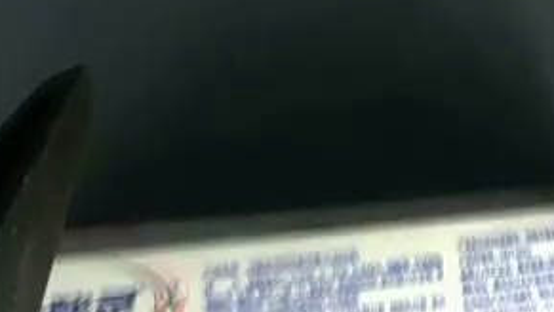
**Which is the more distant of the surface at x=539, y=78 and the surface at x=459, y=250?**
The surface at x=539, y=78

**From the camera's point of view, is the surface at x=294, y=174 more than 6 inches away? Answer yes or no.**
Yes

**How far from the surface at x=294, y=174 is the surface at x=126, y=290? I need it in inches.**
3.3 inches

